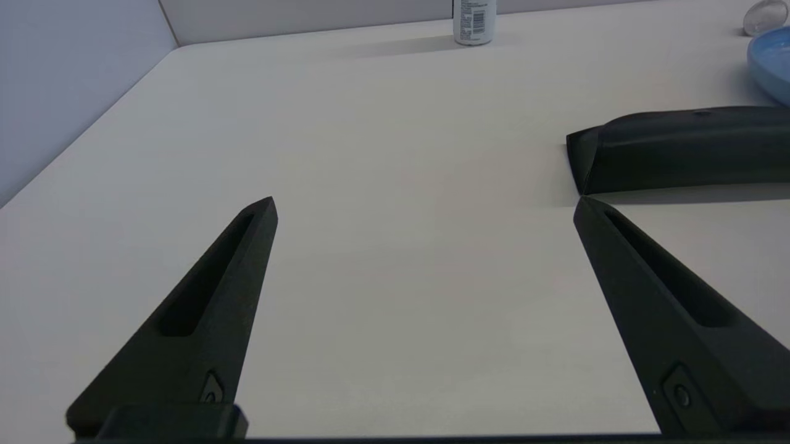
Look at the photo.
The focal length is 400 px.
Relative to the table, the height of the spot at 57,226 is 0 millimeters.
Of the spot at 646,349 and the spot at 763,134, the spot at 646,349 is higher.
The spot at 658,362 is 98 millimeters above the table.
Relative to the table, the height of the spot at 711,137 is 36 millimeters.
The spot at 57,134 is 16 millimeters above the table.
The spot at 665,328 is 105 millimeters above the table.
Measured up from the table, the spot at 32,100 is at 49 millimeters.
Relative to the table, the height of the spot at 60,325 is 0 millimeters.
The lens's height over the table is 178 millimeters.
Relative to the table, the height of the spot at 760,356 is 112 millimeters.
